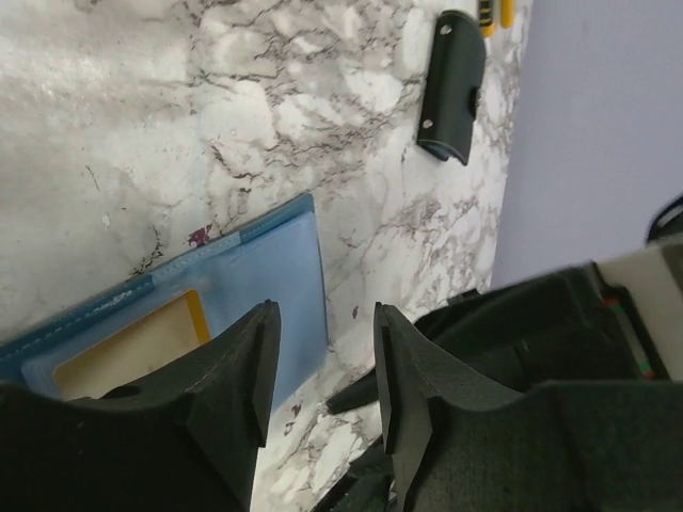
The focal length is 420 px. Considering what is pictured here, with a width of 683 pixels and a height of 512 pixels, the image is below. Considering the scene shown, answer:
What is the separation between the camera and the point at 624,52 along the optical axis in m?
0.57

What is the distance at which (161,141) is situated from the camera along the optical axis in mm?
149

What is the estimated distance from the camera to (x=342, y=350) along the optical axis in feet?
0.96

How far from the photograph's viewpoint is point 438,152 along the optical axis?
14.50 inches

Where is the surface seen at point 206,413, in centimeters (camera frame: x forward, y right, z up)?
(6.9, -2.3, -2.5)

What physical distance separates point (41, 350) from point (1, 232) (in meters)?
0.04

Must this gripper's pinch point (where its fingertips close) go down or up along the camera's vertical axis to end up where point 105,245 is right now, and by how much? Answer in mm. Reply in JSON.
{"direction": "up", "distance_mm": 24}

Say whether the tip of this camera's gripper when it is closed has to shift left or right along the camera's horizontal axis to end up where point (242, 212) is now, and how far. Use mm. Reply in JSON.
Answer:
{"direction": "left", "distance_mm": 39}

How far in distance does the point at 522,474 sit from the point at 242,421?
0.07 metres

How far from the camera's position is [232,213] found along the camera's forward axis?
0.603ft

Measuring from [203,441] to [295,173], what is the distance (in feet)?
0.54

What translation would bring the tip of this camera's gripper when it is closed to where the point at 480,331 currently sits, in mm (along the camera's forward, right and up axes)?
(23, 63, -10)

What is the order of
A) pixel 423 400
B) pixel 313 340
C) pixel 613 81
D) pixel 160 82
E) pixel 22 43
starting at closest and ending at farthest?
pixel 423 400 < pixel 22 43 < pixel 160 82 < pixel 313 340 < pixel 613 81

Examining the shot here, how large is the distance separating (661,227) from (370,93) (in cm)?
17.7

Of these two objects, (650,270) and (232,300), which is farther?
(232,300)

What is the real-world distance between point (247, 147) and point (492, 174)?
0.46 meters

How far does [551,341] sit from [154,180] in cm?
16.1

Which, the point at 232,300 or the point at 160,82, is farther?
the point at 232,300

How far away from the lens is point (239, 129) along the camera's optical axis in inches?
7.03

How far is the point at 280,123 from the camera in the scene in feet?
0.65

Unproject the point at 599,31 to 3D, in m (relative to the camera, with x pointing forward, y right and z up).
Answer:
(0.582, 0.358, 0.324)

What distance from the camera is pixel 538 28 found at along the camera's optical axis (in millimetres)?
614

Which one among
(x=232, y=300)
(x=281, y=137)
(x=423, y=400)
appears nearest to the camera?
(x=423, y=400)

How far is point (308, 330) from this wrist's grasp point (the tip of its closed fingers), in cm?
9.1

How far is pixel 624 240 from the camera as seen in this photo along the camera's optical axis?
0.61 metres

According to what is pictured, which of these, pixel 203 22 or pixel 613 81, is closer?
pixel 203 22

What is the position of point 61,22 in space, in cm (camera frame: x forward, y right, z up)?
(11.6, -8.0, 6.7)
